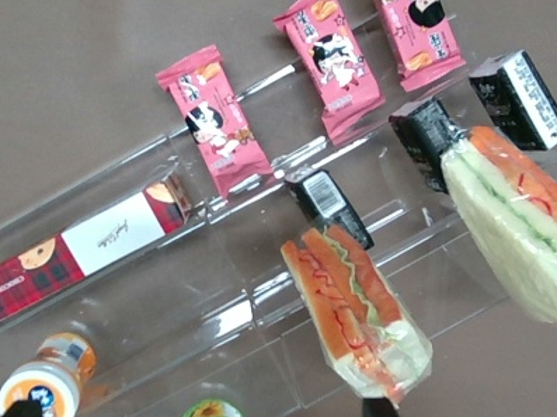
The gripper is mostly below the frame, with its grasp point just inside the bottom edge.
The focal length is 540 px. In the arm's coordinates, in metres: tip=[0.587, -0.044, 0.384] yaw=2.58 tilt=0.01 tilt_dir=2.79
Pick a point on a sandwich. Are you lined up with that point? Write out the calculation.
Sandwich: at (373, 346)
Spot straight below the gripper: (230, 221)
Error right in the picture: about 0.083 m
Error up in the picture: about -0.040 m
Picture right, in the arm's axes = (cos(yaw), sin(yaw)) = (cos(2.58), sin(2.58)) = (-0.846, 0.533)
Picture up, in the arm's axes = (-sin(yaw), cos(yaw)) = (-0.533, -0.846)
Move = error right * picture right + error up * picture up = 0.083 * (-0.846, 0.533) + (-0.040) * (-0.533, -0.846) = (-0.049, 0.078) m
Goal = tip + move = (0.587, -0.044) + (-0.049, 0.078) = (0.538, 0.034) m
Length of the move = sqrt((-0.049)^2 + 0.078^2) = 0.092 m
Lined up (within 0.02 m)? 0.092 >= 0.02, so no
